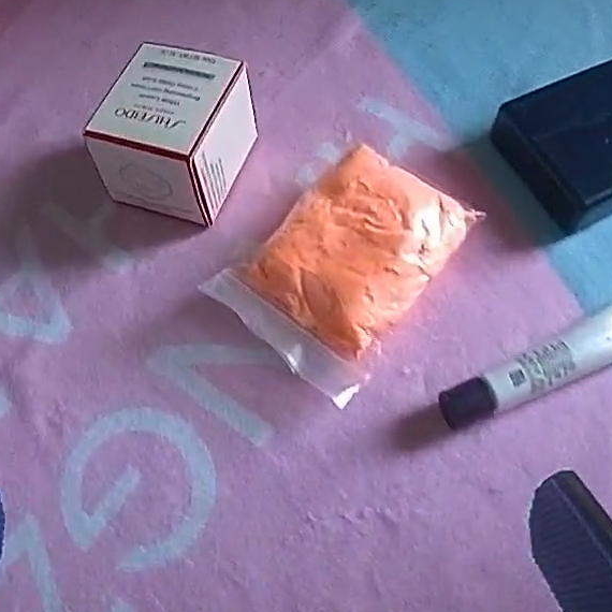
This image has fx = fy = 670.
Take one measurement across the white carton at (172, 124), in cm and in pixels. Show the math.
True span ≈ 5.8 cm
Endpoints: (148, 212), (193, 49)
Span in pixels = √((193 - 148)² + (212 - 49)²) = 169 px
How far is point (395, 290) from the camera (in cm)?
19.7
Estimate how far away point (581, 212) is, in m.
0.205
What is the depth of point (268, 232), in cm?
22.7
